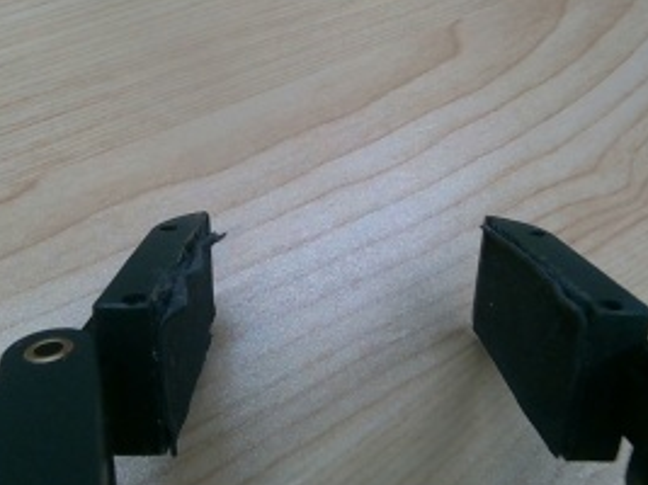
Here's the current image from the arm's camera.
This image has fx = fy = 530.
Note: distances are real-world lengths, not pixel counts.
[INFO] straight-line distance point x=23, y=226 to point x=115, y=100: 1.7in.
[INFO] Distance (point x=540, y=372, point x=425, y=384): 1.2in.
[INFO] greater camera distance (point x=540, y=372, point x=425, y=384): Point x=425, y=384.
[INFO] 3D dist point x=564, y=151 to point x=423, y=440: 3.4in.
[INFO] range to point x=564, y=151: 5.6in.
[INFO] farther from viewpoint point x=23, y=226 vs point x=115, y=100: Point x=115, y=100.
[INFO] camera-to-point x=314, y=197 distance: 4.9in.
[INFO] estimated depth of point x=423, y=440: 3.8in.
